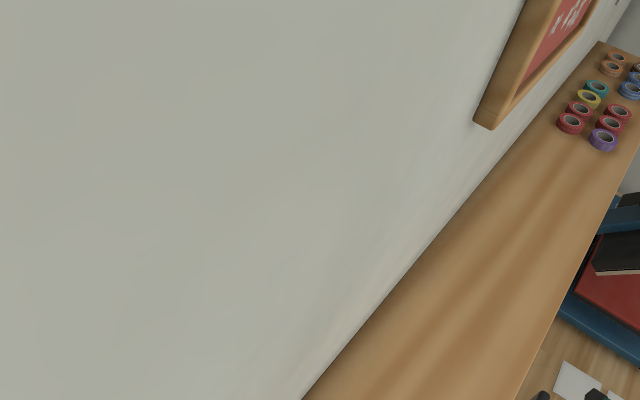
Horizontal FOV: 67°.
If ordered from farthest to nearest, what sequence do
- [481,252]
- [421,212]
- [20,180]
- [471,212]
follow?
[471,212]
[481,252]
[421,212]
[20,180]

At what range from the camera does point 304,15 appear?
0.468 feet

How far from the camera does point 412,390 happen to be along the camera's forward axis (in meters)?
0.53

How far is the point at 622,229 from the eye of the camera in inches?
44.48

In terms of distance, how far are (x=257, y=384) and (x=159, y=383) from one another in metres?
0.14

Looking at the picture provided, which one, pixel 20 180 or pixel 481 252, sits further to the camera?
pixel 481 252

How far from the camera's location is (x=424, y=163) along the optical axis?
1.231 feet

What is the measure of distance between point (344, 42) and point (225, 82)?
0.191 feet

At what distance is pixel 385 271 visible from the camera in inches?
19.66

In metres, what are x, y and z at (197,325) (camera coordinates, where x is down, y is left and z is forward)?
(0.052, 0.051, 0.200)

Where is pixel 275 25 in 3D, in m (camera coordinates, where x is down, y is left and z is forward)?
(-0.049, 0.012, 0.134)

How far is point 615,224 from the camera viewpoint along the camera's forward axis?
1.14m

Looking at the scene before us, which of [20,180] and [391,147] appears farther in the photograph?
[391,147]

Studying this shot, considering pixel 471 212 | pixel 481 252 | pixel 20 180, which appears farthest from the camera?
pixel 471 212

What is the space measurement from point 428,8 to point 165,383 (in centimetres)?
20.0

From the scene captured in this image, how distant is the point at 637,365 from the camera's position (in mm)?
1175

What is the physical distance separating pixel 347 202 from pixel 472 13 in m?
0.13

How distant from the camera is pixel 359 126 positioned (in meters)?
0.23

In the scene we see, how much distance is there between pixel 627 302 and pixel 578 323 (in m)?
0.12

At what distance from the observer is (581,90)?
3.172 ft

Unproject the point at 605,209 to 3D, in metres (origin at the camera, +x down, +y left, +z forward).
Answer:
(0.015, -0.451, 0.760)

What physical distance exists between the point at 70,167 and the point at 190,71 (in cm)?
3.6

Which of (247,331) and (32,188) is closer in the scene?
(32,188)
